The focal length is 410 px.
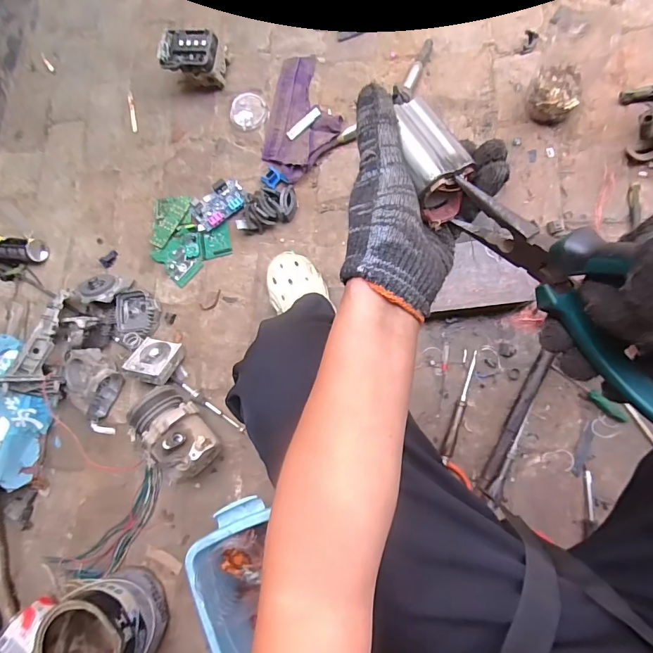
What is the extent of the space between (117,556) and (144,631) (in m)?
0.181

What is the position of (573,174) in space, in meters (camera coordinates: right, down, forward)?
(0.452, -0.277, 0.747)

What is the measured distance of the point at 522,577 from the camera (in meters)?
0.361

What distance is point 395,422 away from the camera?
0.880ft

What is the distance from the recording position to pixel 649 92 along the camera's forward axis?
0.709 meters

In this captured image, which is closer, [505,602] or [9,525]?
[505,602]

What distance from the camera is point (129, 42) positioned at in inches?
37.88

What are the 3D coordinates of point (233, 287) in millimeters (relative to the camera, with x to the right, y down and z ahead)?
(-197, -83, 869)

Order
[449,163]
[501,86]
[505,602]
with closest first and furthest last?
[449,163] < [505,602] < [501,86]

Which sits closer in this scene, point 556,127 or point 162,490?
point 556,127

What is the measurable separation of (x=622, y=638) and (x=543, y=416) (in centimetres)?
44.0

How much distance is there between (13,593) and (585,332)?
1.195m

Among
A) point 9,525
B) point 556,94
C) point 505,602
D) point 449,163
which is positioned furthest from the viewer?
point 9,525

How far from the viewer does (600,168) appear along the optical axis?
28.60 inches

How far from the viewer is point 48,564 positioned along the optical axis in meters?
0.871

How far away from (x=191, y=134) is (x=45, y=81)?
418mm

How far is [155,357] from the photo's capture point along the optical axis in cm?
83.7

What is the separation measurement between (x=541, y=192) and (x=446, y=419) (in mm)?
457

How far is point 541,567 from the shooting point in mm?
371

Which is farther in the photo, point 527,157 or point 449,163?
point 527,157

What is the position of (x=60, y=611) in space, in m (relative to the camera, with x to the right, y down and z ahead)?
(-0.460, 0.492, 0.707)

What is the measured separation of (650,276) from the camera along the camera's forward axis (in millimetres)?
153

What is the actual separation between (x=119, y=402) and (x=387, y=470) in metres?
0.802
